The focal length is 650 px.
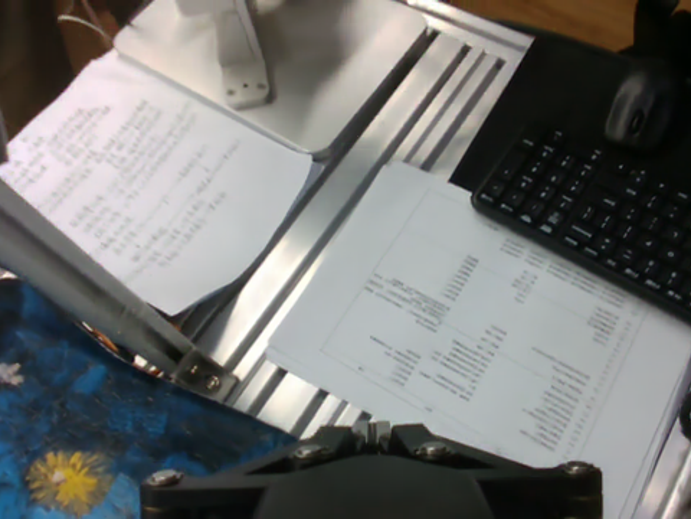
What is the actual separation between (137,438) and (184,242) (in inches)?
6.84

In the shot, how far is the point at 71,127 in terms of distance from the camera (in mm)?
680

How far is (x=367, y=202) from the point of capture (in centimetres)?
59.8

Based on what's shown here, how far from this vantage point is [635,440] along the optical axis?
18.79 inches

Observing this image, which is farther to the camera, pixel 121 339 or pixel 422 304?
pixel 422 304

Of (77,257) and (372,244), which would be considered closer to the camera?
(77,257)

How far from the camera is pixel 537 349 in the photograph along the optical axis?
0.517m

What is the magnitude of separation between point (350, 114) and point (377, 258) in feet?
0.505

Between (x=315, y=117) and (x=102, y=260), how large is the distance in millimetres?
237

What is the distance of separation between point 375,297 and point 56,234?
0.910ft

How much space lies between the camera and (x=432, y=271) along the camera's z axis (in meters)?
0.559

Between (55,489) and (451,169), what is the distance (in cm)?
42.3

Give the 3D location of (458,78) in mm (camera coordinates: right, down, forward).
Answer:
(115, -183, 653)

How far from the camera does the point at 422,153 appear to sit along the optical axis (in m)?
0.618

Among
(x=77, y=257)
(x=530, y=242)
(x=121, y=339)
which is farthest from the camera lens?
(x=530, y=242)

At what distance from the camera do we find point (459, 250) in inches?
22.21

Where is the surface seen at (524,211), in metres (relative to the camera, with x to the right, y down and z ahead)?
(0.154, -0.041, 0.550)

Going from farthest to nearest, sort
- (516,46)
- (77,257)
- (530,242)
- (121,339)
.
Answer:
(516,46), (530,242), (121,339), (77,257)

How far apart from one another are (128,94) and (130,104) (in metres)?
0.014

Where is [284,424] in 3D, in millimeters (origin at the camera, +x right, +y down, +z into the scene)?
(-48, 130, 520)

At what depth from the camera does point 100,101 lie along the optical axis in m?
0.691

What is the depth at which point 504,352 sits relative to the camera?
1.704 ft
